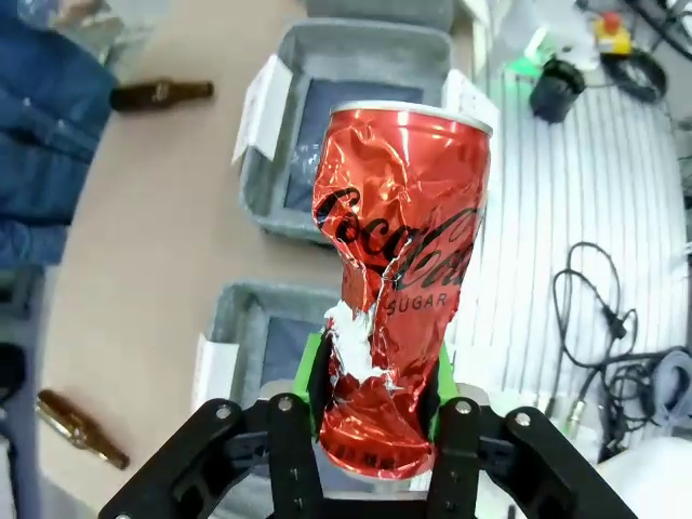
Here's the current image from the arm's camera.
[request] what is distance of the red can at (395, 271) to the camera
[reply] 11.1 centimeters.
[request] What is the true 3D distance from pixel (334, 93) to the red can at (395, 271)?
[reply] 48.8 centimeters.
[request] What's the z-distance of pixel (348, 221) from the camera?
[reply] 11.1 centimeters.
[request] Find the distance between pixel (334, 93) and the camera.
[reply] 51.8 centimeters.
[request] Tell me which of pixel (182, 329) and pixel (317, 369) sits nearer to the lens.
[reply] Pixel (317, 369).
